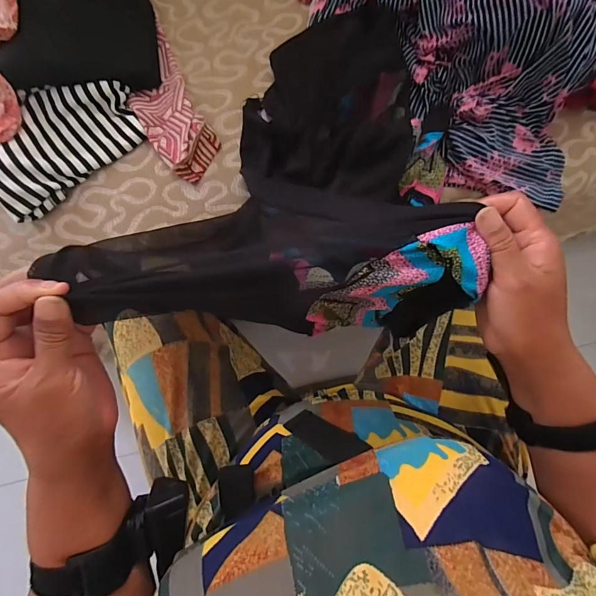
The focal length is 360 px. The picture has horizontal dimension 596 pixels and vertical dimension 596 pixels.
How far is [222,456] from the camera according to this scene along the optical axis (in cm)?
40.4

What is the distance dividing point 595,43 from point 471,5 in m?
0.15

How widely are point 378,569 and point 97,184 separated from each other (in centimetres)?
50.8

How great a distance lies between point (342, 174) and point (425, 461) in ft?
1.08

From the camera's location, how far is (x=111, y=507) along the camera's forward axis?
0.888ft

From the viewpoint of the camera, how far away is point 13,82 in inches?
17.69

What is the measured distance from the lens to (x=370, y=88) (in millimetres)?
460

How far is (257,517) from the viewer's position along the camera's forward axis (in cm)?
26.7

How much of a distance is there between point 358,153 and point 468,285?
244 millimetres

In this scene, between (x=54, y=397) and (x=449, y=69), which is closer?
(x=54, y=397)

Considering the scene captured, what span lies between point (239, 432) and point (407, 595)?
25.2 centimetres

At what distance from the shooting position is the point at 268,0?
52.6cm

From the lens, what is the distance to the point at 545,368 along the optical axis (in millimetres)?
264

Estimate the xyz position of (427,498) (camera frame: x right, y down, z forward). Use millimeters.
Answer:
(84, 131, 240)

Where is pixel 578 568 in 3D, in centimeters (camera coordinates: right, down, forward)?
(15.5, 15.0, 20.3)

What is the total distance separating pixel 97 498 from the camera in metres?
0.26

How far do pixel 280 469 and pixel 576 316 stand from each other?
0.96m

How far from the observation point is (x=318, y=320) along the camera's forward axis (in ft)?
1.03

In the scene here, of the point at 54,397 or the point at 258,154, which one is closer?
the point at 54,397

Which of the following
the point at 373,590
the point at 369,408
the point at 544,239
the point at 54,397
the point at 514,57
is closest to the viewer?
the point at 373,590

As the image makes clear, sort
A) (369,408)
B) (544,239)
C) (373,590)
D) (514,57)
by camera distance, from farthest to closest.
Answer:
(514,57), (369,408), (544,239), (373,590)

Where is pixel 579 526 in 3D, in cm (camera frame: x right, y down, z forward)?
(21.7, 17.6, 28.2)

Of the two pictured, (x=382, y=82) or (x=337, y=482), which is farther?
(x=382, y=82)
